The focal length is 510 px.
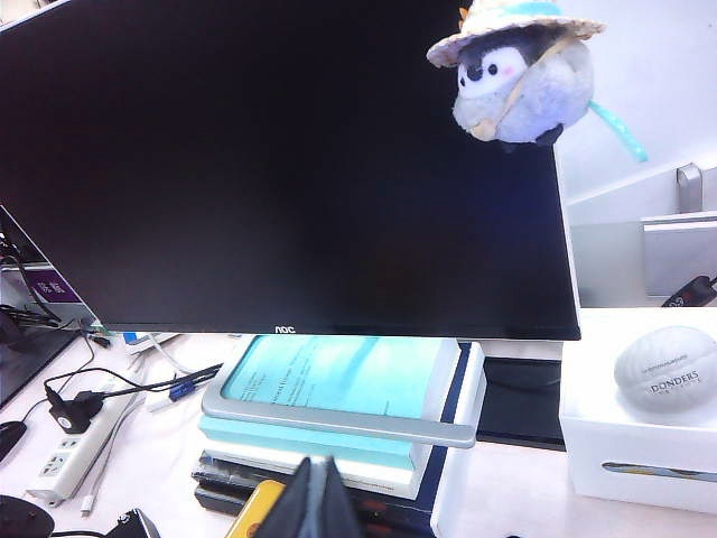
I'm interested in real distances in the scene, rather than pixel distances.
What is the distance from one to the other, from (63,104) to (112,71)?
0.067 m

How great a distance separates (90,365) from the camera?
3.007ft

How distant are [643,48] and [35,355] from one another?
1.088m

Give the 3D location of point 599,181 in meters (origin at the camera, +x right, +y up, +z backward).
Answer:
(0.248, 0.091, -0.540)

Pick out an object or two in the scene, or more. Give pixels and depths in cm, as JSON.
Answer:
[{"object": "penguin plush", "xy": [521, 73], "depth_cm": 20.9}]

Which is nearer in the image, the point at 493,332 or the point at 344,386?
the point at 493,332

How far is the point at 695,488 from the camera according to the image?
15.84 inches

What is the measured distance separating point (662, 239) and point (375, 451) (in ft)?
1.077

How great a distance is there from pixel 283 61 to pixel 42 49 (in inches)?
7.40

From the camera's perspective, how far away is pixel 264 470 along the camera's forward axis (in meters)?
0.544

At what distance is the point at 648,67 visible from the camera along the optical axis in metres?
0.482

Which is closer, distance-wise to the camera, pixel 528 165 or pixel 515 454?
pixel 528 165

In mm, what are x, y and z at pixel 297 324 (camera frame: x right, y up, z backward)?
(-64, -54, -482)

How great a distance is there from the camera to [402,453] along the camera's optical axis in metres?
0.455

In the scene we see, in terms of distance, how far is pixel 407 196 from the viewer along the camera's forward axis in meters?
0.341

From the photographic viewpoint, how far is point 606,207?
0.547m

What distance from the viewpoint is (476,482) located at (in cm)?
51.2

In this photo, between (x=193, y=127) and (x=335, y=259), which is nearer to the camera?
(x=193, y=127)
